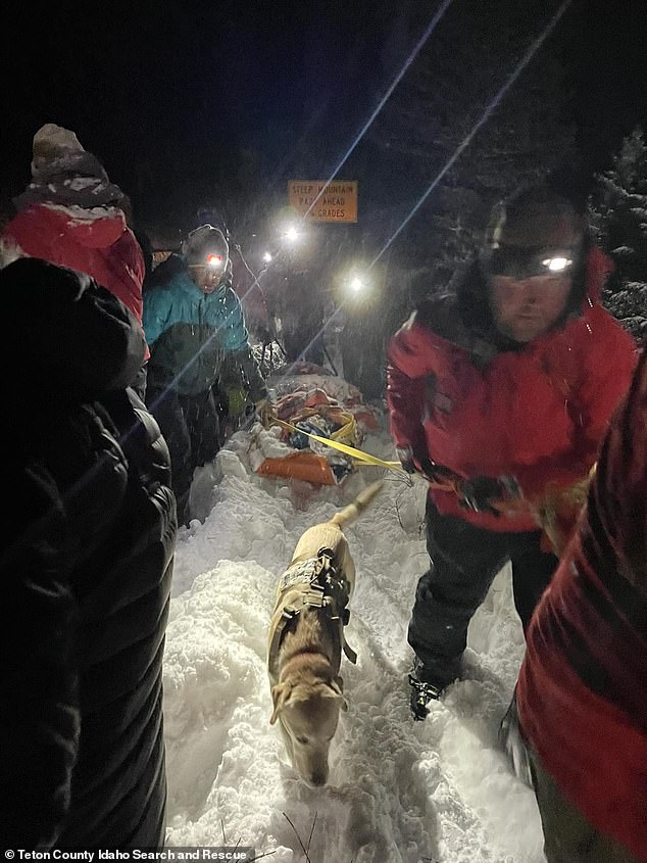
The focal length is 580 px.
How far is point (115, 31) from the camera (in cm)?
188.5
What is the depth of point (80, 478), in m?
0.903
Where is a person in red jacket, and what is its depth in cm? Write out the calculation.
Position in the image: (501, 416)
Endpoints: (419, 718), (554, 191)
Size in the image = sqrt((554 - 419)^2 + (718 - 191)^2) = 544 px
Actual size ≈ 148.6 cm
Depth = focal length * actual size / size in the image = 580 * 148.6 / 544 = 158.4 cm
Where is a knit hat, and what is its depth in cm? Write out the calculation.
Position in the image: (65, 174)
Endpoints: (33, 152), (117, 205)
Size in the image = sqrt((117 - 33)^2 + (205 - 152)^2) = 99 px
Actual size ≈ 27.7 cm
Depth = focal length * actual size / size in the image = 580 * 27.7 / 99 = 162.3 cm
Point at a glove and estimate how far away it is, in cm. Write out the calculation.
Position in the image: (487, 492)
Endpoints: (458, 497), (518, 487)
Size in the image = sqrt((518 - 458)^2 + (497 - 487)^2) = 61 px
Actual size ≈ 18.2 cm
Depth = focal length * actual size / size in the image = 580 * 18.2 / 61 = 173.0 cm
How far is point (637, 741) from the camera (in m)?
0.927
